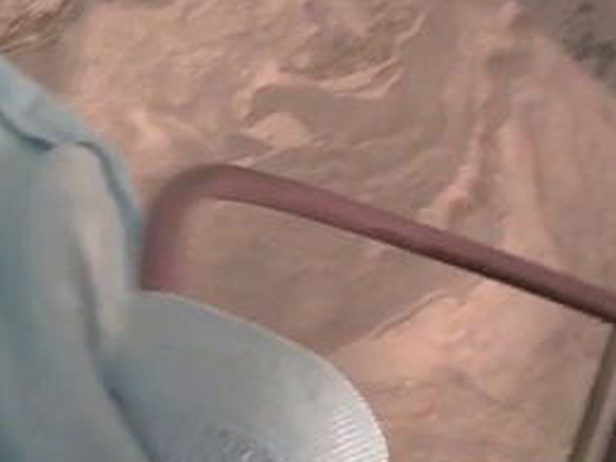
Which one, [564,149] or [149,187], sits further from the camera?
[564,149]

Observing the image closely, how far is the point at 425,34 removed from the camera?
535 mm

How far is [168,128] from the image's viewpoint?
404mm

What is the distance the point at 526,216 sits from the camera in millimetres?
510

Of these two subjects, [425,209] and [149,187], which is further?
[425,209]

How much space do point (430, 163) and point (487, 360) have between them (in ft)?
0.347

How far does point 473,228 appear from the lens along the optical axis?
0.482 m

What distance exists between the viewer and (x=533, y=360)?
0.462 metres

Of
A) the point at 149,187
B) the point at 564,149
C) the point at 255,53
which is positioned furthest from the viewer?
the point at 564,149

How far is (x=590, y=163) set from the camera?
565mm

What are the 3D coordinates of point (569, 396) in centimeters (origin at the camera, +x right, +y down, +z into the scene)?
(12.6, 8.1, 46.3)

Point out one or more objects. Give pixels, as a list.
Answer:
- purple cable (482, 264)

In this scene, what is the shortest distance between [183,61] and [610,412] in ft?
0.882

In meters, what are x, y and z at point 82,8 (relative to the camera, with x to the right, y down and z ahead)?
(-0.098, -0.097, 0.409)

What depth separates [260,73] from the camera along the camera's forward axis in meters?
0.450

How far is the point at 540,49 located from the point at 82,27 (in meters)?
0.304

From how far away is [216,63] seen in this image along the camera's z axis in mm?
438

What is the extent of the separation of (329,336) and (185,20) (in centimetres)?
16.2
